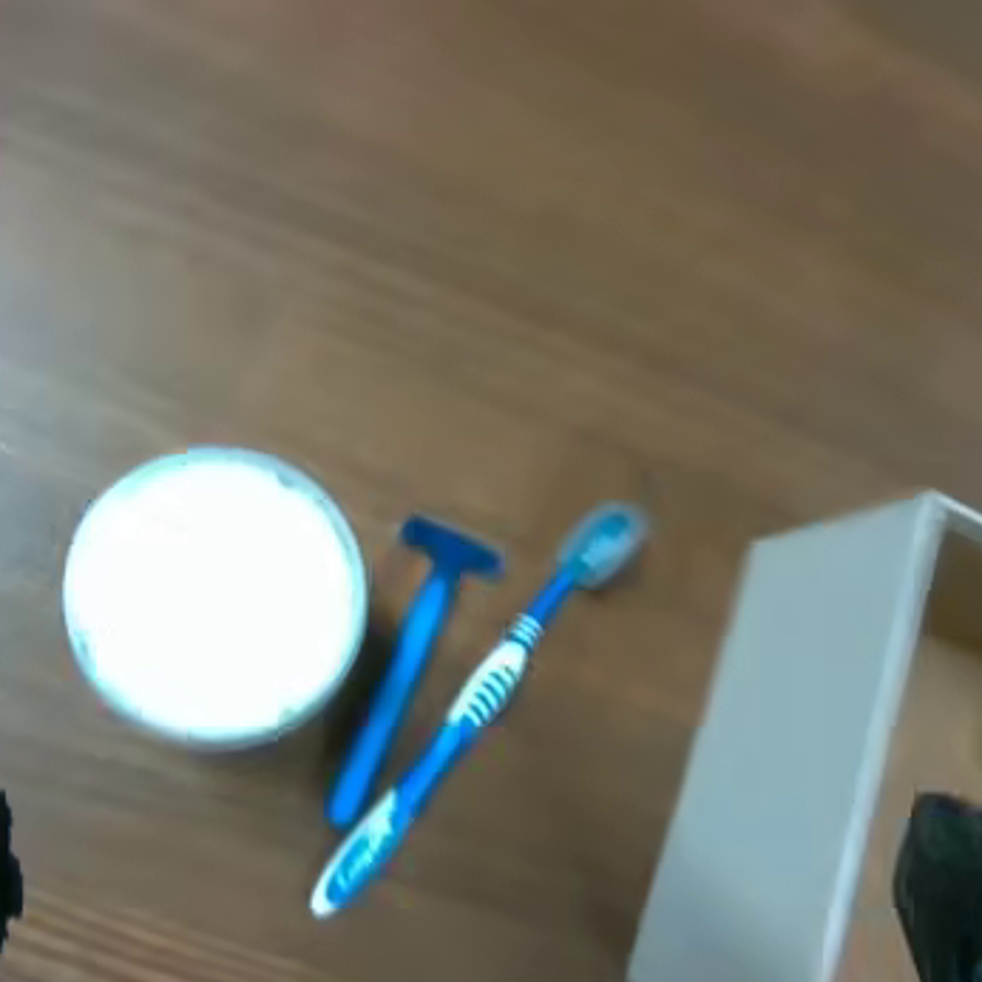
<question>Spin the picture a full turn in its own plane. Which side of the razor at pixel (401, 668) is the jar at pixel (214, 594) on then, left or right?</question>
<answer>Left.</answer>
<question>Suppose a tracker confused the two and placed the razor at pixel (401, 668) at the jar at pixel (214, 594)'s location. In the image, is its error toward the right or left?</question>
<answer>Left.</answer>
